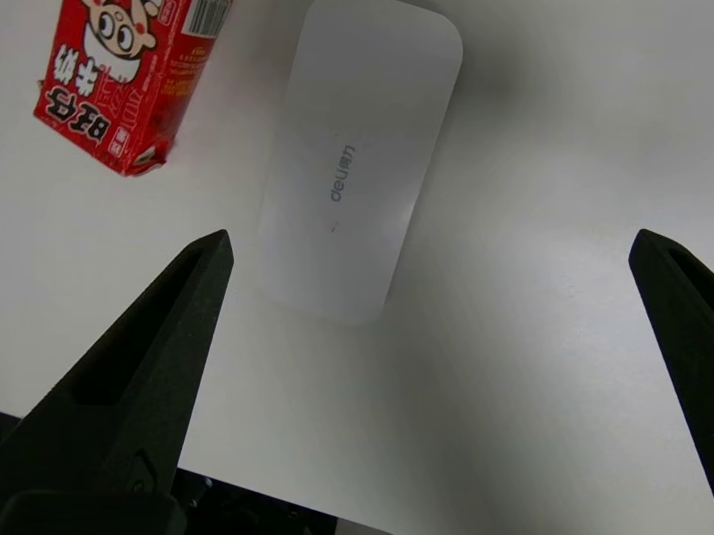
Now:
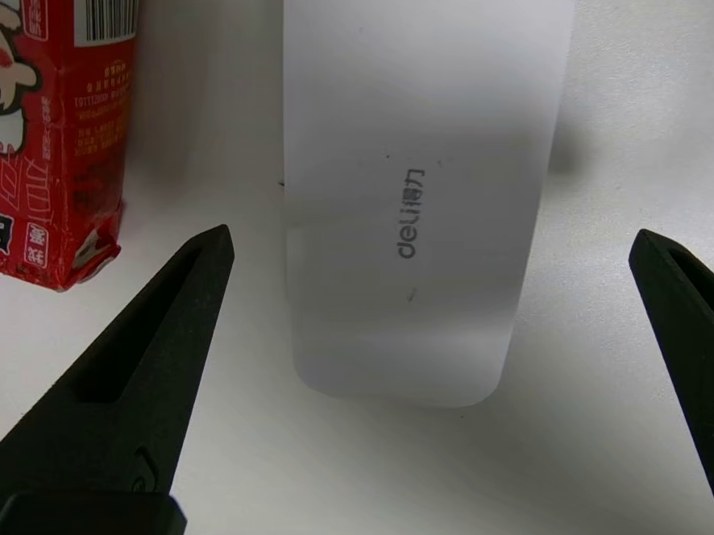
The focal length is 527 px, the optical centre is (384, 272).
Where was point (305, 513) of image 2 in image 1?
[234, 418]
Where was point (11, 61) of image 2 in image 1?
[144, 32]
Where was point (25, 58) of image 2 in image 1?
[153, 32]
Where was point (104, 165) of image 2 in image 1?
[173, 107]
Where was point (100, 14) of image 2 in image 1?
[200, 20]
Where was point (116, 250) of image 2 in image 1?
[162, 162]
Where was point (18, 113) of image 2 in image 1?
[137, 61]
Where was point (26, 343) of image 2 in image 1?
[75, 226]
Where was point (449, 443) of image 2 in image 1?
[353, 381]
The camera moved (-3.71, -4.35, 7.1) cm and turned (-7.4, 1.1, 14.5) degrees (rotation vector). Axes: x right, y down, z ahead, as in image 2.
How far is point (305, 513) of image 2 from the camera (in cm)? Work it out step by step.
Match in image 1: (234, 418)
Lens distortion: small
With the camera's turn undone = (234, 418) rotated by (7.4, -1.1, -14.5) degrees = (260, 381)
Parallax in y = 381 - 513 = -132 px
Pixels from centre = 381 - 272 = 109 px
Depth = (focal length * move down - pixels from centre * move ahead) / parallax = (527 * (-4.35) - 109 * 7.1) / (-132) = (-2292.45 - 773.9) / (-132) = -3066.35 / (-132) = 23.2 cm
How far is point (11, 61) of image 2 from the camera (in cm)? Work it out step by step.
Match in image 1: (144, 32)
Lens distortion: small
With the camera's turn undone = (144, 32) rotated by (7.4, -1.1, -14.5) degrees = (51, 19)
Parallax in y = 19 - 61 = -42 px
Pixels from centre = 19 - 272 = -253 px
Depth = (focal length * move down - pixels from centre * move ahead) / parallax = (527 * (-4.35) - (-253) * 7.1) / (-42) = (-2292.45 - (-1796.3)) / (-42) = -496.15 / (-42) = 11.8 cm
